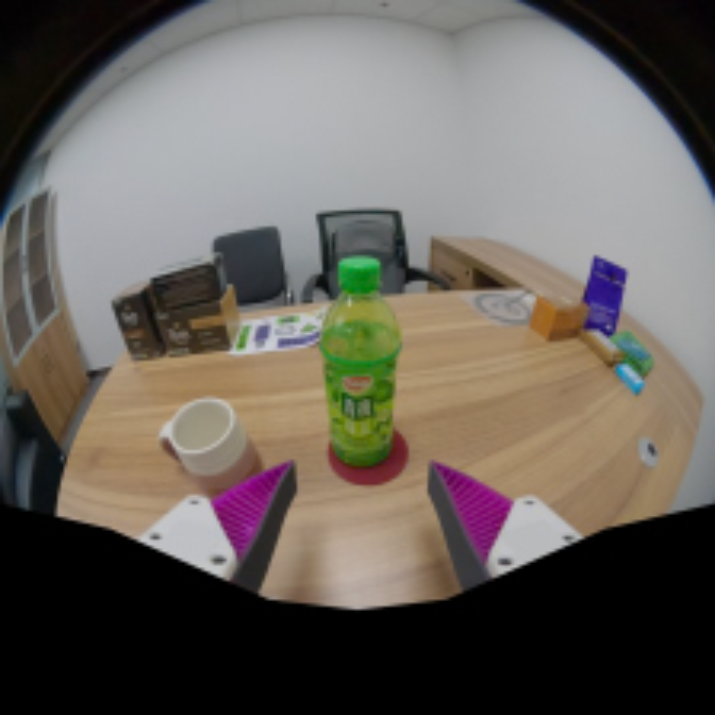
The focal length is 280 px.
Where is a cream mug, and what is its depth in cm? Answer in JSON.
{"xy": [205, 435], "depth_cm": 26.7}
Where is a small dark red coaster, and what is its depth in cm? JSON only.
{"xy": [397, 464], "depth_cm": 28.0}
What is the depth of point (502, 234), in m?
1.35
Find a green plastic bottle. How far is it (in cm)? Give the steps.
Position in the image: (362, 339)
Edges: (327, 360), (394, 360)
Size in the image = 394 - 327 = 67 px
Physical size ~ 5.3 cm
Distance from the camera = focal length * physical size / size in the image = 280 * 5.3 / 67 = 22.1 cm
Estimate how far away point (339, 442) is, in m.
0.27
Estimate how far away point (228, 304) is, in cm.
46.4
